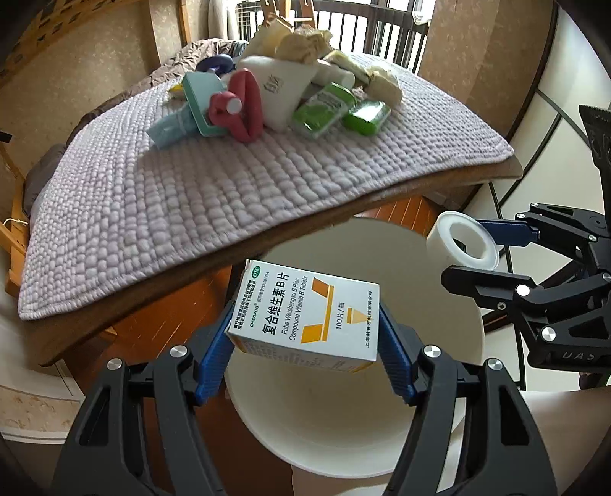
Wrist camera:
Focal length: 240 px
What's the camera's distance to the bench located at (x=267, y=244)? 6.3 inches
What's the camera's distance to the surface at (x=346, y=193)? 7.0 inches
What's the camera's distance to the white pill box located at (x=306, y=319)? 3.6 inches
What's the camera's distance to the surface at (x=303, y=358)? 3.6 inches
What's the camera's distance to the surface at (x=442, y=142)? 9.1 inches
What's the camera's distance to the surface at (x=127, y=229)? 6.1 inches
